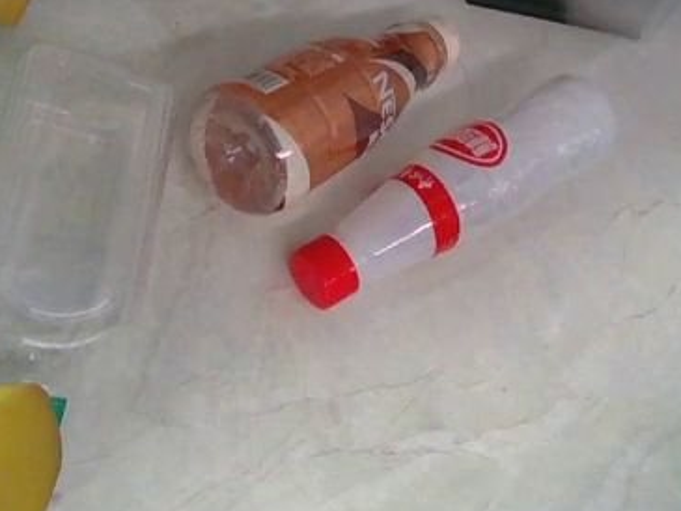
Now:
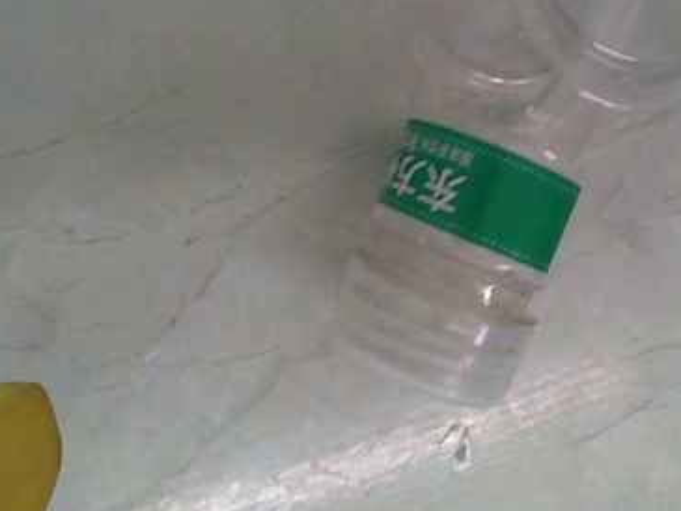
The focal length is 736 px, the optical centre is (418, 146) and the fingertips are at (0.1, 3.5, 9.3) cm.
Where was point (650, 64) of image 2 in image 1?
[82, 315]
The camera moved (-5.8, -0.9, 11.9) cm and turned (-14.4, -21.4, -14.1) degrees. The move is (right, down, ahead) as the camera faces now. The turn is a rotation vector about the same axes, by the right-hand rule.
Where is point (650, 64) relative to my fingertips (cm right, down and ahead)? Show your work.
Same point in image 1: (82, 315)
Lens distortion: small
Without the rotation = (82, 315) rotated by (14.4, 21.4, 14.1) degrees = (373, 75)
Disparity in x = 373 - 650 = -277 px
Pixels from centre = 373 - 418 = -45 px
Depth = (focal length * move right - pixels from centre * move ahead) / disparity = (736 * (-5.8) - (-45) * 11.9) / (-277) = (-4268.8 - (-535.5)) / (-277) = -3733.3 / (-277) = 13.5 cm
Right of the camera = (x - centre x) * depth / focal length = (650 - 418) * 13.5 / 736 = 4.3 cm
Down from the camera = (y - centre y) * depth / focal length = (64 - 146) * 13.5 / 736 = -1.5 cm
From the fingertips = (right, down, depth) - fingertips = (4.3, -1.5, 13.5) - (0.1, 3.5, 9.3) = (4.2, -5.0, 4.2) cm
Between the fingers? no
